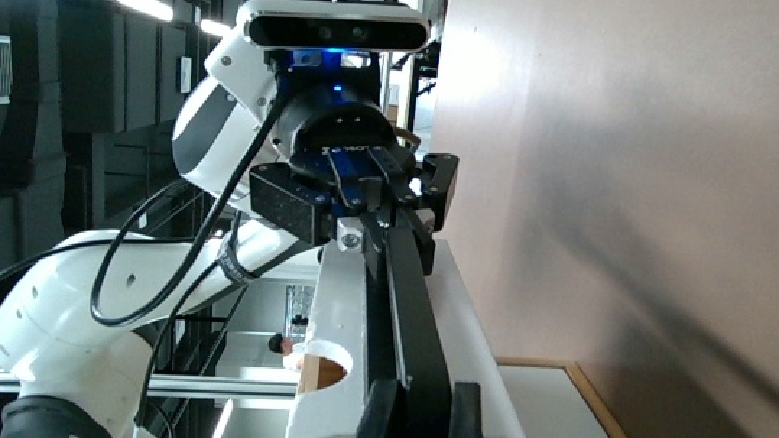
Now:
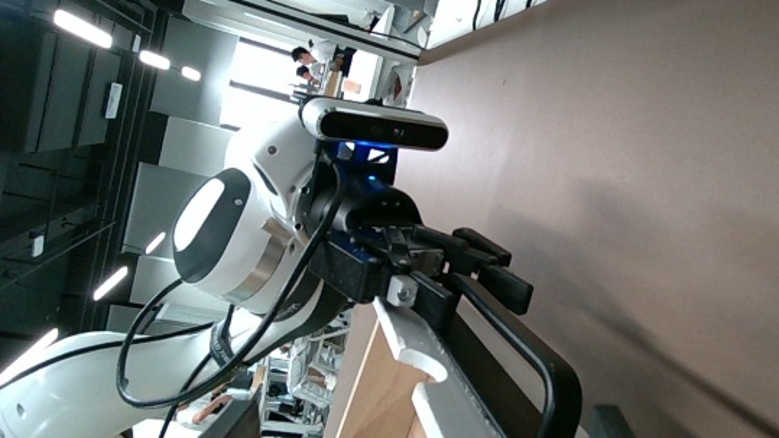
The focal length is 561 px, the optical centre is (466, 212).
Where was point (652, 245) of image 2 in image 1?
[711, 7]
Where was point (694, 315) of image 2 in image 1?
[770, 64]
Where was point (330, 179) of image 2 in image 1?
moved
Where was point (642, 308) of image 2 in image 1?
[703, 88]
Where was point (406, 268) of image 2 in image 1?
moved
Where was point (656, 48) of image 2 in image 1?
out of view
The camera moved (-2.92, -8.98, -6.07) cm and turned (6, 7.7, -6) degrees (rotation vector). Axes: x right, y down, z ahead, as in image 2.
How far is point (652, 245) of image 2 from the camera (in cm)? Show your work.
Match in image 1: (711, 7)
Lens distortion: small
Without the rotation = (711, 7) rotated by (-6, -7.7, 6) degrees = (635, 100)
Disparity in y = 100 − 245 = -145 px
Pixels from centre = 100 − 212 = -112 px
Depth = (focal length × move down − pixels from centre × move ahead) / disparity = (561 × (-8.98) − (-112) × (-6.07)) / (-145) = (-5037.78 − 679.84) / (-145) = -5717.62 / (-145) = 39.4 cm
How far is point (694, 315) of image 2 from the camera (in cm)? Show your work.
Match in image 1: (770, 64)
Lens distortion: small
Without the rotation = (770, 64) rotated by (-6, -7.7, 6) degrees = (684, 158)
Disparity in y = 158 − 315 = -157 px
Pixels from centre = 158 − 212 = -54 px
Depth = (focal length × move down − pixels from centre × move ahead) / disparity = (561 × (-8.98) − (-54) × (-6.07)) / (-157) = (-5037.78 − 327.78) / (-157) = -5365.56 / (-157) = 34.2 cm
